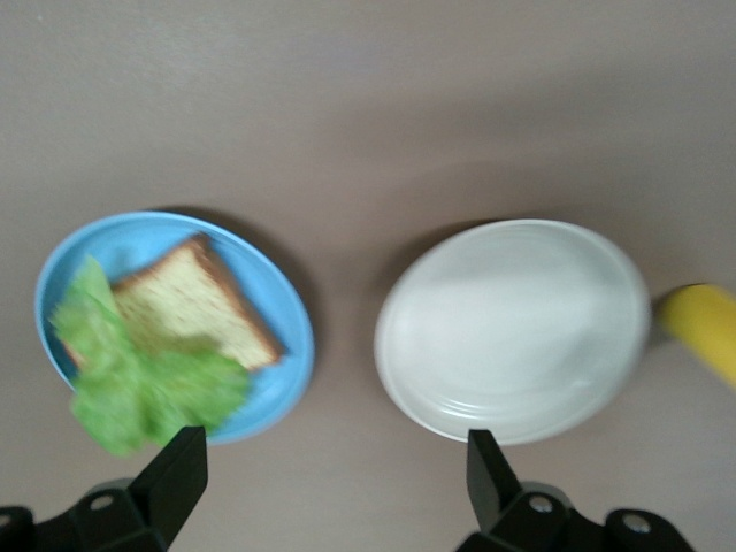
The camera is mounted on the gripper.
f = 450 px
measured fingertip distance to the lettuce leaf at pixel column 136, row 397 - 23.5 centimetres.
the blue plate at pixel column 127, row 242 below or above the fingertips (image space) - Above.
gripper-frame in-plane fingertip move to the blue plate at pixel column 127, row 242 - 15.7 centimetres left / 6.8 centimetres up.
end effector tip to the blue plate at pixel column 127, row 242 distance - 22.9 centimetres.
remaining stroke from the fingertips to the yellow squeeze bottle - 16.1 centimetres.
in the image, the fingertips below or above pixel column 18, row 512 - Above.
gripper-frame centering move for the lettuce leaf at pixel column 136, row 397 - 16.3 centimetres left / 4.8 centimetres down.
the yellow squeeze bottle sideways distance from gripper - 25.2 centimetres right.
